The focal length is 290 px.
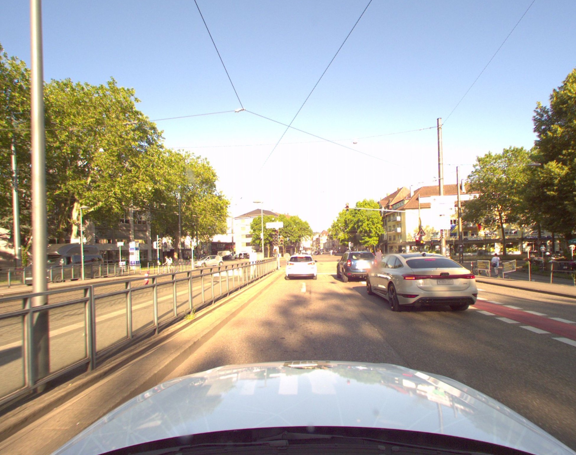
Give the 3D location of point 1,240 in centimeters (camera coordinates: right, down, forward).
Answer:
(-4289, 217, 4555)

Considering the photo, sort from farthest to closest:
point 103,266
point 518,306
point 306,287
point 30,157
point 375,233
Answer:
point 375,233 → point 103,266 → point 306,287 → point 518,306 → point 30,157

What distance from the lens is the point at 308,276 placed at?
52.9 ft

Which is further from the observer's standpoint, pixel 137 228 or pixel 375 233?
pixel 375 233

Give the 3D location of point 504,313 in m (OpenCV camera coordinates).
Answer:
(5.22, 2.03, 6.47)

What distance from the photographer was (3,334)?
6.27m

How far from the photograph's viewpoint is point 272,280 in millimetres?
14772

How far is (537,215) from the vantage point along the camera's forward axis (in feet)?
97.4

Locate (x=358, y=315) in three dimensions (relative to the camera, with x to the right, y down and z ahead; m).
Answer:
(1.71, 2.11, 6.73)

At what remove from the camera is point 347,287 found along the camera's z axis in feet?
39.8

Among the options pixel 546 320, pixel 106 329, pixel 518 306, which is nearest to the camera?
pixel 106 329

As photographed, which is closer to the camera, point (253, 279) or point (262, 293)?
point (262, 293)

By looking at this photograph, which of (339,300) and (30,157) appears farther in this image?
(339,300)

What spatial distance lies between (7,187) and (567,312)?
4308 cm

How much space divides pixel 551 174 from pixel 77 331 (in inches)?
1299

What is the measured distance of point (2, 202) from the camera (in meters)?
29.0

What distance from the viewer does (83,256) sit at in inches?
729

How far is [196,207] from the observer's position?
52818mm

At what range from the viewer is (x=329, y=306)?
26.1 feet

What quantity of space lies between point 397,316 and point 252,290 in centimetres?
595

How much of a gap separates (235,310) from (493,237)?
70417 millimetres

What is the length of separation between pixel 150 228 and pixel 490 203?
194 ft

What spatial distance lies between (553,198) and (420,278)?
30005 millimetres
